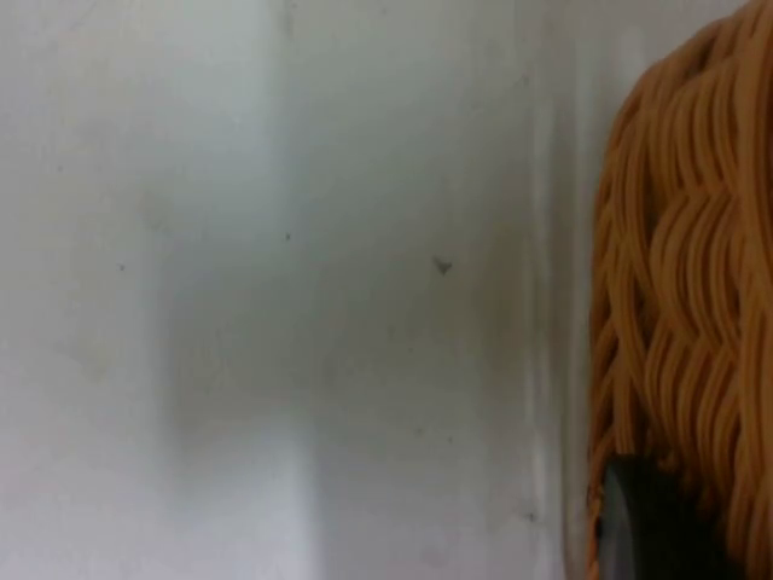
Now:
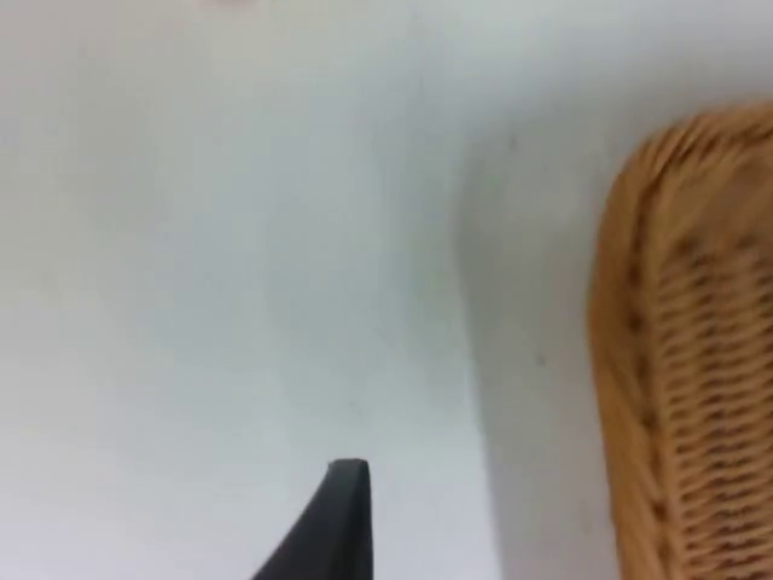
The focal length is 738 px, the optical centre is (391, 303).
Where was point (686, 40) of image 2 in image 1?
out of view
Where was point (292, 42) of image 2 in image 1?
out of view
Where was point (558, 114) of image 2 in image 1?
out of view
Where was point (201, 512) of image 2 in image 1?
out of view
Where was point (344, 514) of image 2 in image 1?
on the gripper
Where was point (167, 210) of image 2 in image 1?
out of view
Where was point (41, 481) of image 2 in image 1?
out of view
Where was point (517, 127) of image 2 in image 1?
out of view
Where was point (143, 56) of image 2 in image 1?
out of view
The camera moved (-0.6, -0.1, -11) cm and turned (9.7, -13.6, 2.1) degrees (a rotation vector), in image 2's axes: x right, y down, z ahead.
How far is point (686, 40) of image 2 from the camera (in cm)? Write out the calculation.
In image 1: out of view, so can't triangulate
Estimated depth: about 25.6 cm
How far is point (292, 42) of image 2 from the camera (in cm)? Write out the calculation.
In image 1: out of view, so can't triangulate
Estimated depth: about 22.9 cm
